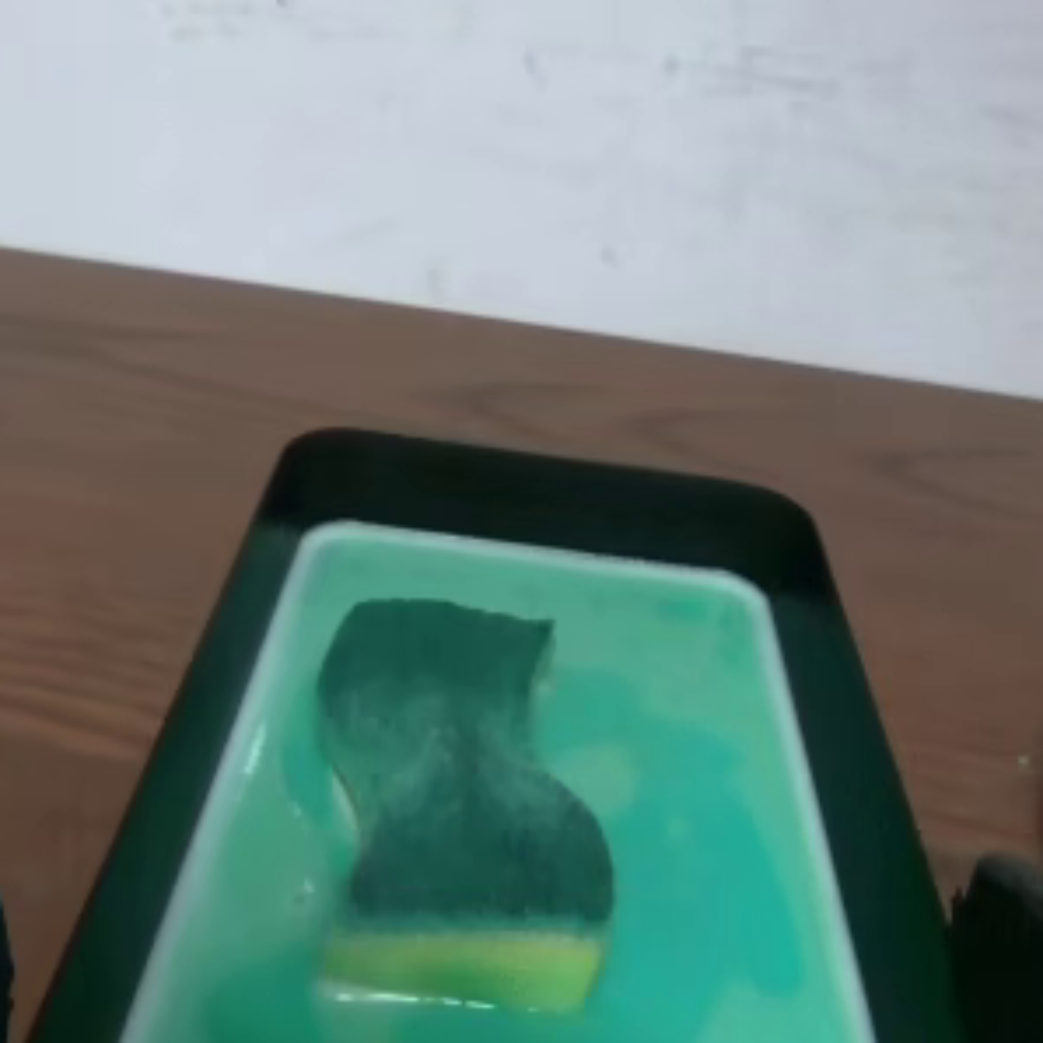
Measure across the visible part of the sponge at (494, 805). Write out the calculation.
Physical span ~ 5.8 cm
Edges: (351, 805), (582, 805)
Apparent span = 582 - 351 = 231 px
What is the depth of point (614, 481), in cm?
40.8
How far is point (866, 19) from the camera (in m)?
0.517
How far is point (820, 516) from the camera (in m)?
0.479
